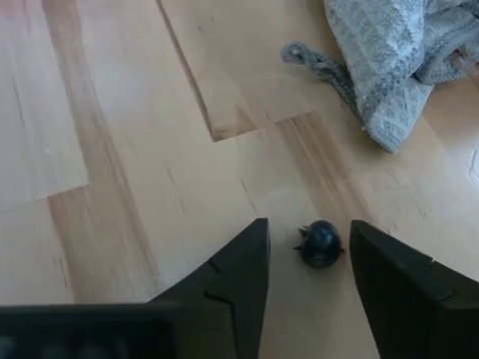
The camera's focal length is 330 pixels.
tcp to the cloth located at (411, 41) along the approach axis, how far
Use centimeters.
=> approx. 0.9 centimeters
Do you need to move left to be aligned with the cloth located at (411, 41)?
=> no
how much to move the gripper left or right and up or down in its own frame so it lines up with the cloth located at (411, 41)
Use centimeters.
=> right: 2.6 centimeters, then up: 6.0 centimeters
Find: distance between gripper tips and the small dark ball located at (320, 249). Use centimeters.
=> approx. 0.5 centimeters
